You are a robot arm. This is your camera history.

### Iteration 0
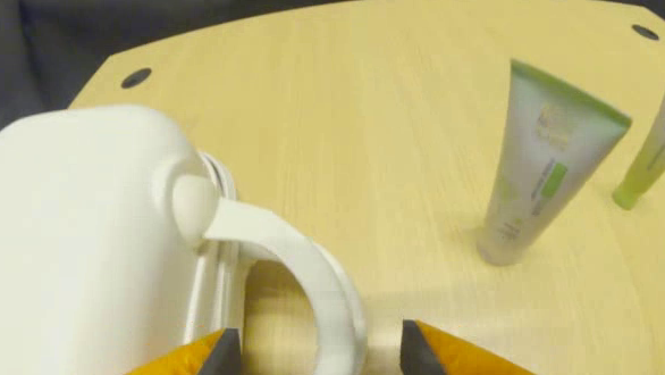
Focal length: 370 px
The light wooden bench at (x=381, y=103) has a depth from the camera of 360 mm.

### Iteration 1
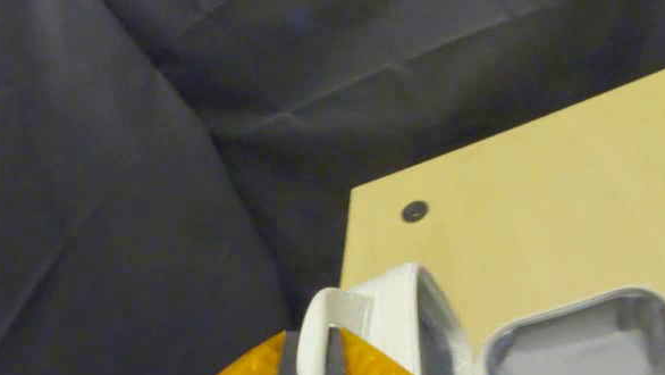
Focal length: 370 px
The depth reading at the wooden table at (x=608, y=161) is 518 mm.

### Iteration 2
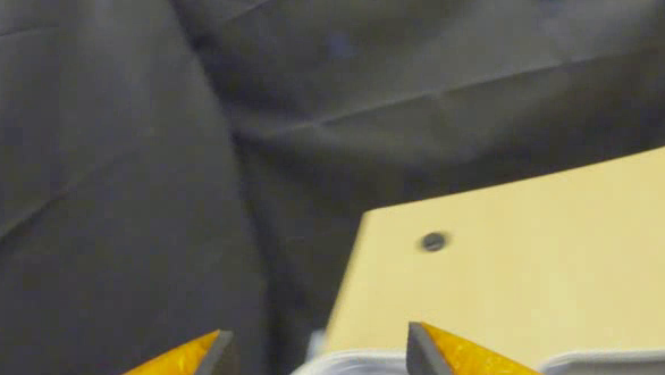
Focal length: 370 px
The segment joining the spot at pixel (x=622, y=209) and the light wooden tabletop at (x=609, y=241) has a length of 94 mm.
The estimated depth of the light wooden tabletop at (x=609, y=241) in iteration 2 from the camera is 443 mm.

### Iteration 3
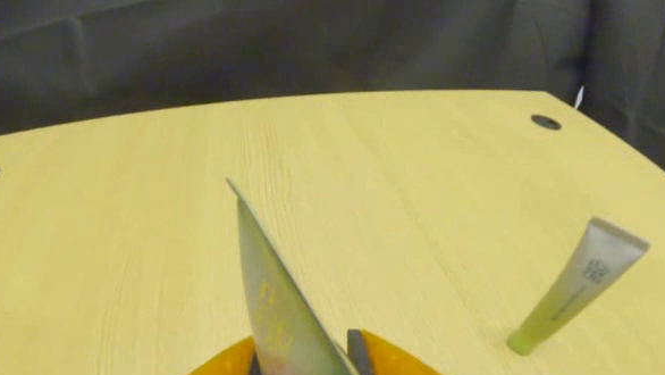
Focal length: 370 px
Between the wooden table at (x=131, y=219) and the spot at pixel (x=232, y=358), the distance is 262 mm.
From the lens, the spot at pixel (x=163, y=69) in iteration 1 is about 1033 mm away.
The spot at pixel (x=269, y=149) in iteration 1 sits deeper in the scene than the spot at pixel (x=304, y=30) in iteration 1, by 276 mm.
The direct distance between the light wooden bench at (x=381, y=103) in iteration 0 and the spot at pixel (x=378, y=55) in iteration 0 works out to 109 mm.
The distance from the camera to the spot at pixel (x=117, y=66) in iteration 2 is 796 mm.
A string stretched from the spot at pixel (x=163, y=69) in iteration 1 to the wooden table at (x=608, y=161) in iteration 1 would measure 1231 mm.
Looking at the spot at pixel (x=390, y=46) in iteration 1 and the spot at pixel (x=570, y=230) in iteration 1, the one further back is the spot at pixel (x=390, y=46) in iteration 1.
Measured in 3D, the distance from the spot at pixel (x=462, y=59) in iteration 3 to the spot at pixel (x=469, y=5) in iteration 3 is 163 mm.
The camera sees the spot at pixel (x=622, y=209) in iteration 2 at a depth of 483 mm.
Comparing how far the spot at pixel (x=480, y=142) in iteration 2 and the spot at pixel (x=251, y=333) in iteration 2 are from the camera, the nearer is the spot at pixel (x=480, y=142) in iteration 2.
